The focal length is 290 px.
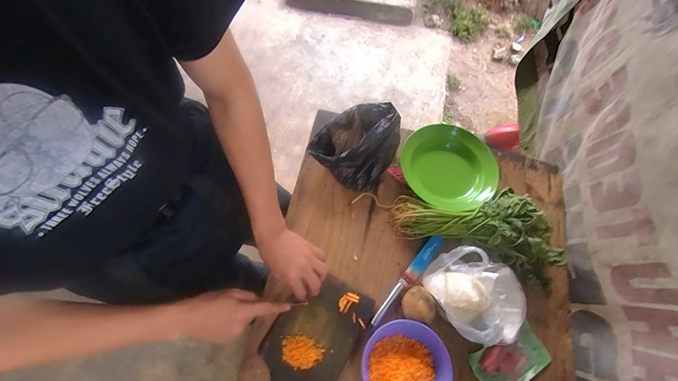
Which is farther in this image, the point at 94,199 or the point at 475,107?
the point at 475,107

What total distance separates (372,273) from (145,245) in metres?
0.392

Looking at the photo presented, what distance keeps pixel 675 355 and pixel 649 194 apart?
25.4 cm

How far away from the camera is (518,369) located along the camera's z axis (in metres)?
0.542

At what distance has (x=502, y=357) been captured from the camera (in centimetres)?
54.0

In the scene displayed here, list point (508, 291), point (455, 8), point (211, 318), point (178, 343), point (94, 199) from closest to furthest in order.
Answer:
point (94, 199) → point (211, 318) → point (508, 291) → point (178, 343) → point (455, 8)

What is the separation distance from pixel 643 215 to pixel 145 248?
78.0cm

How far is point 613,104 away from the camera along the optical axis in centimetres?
62.3

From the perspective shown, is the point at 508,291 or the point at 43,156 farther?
the point at 508,291

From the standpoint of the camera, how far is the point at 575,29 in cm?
80.0

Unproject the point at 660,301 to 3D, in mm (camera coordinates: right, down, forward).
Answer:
(527, 182, 483)

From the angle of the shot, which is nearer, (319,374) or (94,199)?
(94,199)

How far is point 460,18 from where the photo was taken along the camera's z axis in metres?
2.001

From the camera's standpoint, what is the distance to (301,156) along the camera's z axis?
1.596 meters

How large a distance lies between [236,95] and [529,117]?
997 mm

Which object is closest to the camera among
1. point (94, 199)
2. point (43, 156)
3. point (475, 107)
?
point (43, 156)

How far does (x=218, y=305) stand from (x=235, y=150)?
0.242 metres

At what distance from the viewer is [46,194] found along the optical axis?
0.211 meters

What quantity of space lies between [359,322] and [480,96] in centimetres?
182.5

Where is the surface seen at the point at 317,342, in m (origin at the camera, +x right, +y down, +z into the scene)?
(-0.038, 0.270, 0.523)

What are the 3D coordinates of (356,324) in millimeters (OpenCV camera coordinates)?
(33, 244, 538)

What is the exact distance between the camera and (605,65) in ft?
2.177

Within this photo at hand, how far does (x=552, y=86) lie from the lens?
2.838 ft
